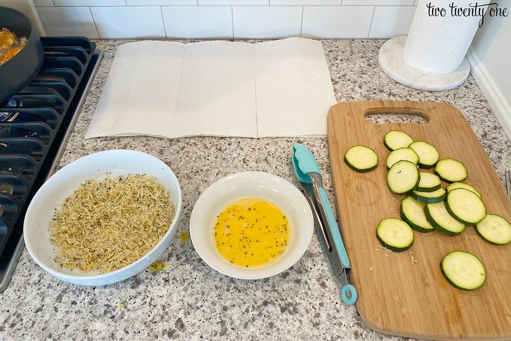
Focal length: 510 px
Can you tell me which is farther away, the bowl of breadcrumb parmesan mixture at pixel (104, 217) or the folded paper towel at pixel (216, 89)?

The folded paper towel sits farther back.

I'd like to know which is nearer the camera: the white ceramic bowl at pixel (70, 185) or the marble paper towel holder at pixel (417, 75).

The white ceramic bowl is closer to the camera.

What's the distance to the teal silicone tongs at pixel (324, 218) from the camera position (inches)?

Looks like 26.8 inches.

